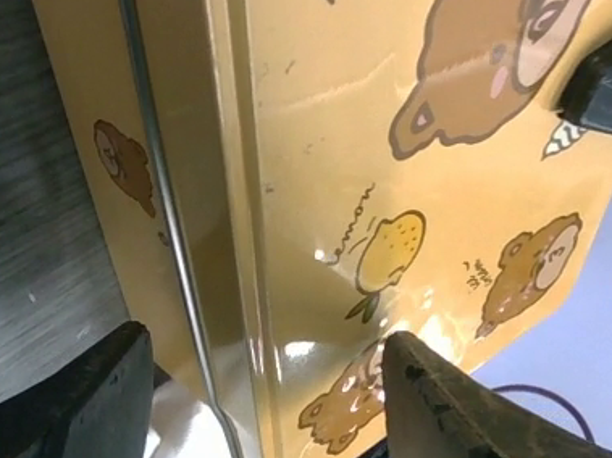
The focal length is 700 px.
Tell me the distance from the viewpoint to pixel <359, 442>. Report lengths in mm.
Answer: 170 mm
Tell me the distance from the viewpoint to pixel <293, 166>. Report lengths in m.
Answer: 0.097 m
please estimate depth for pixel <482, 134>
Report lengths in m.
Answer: 0.127 m
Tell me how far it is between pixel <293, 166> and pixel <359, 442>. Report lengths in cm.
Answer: 9.6 cm
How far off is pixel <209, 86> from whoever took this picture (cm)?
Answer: 8.2 cm
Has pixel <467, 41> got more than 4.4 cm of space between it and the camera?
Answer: yes
